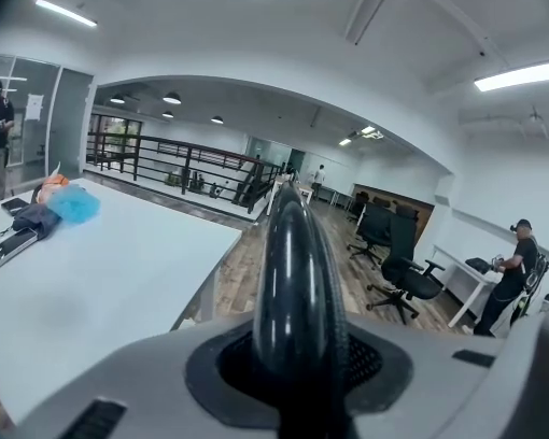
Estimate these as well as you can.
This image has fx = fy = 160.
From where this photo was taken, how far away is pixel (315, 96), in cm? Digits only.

213.5

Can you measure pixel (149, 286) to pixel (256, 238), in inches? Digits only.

79.5

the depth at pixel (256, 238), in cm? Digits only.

226.7

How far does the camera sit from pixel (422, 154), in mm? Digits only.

2209

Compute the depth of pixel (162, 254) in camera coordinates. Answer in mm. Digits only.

343

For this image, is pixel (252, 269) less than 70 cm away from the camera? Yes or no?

No.

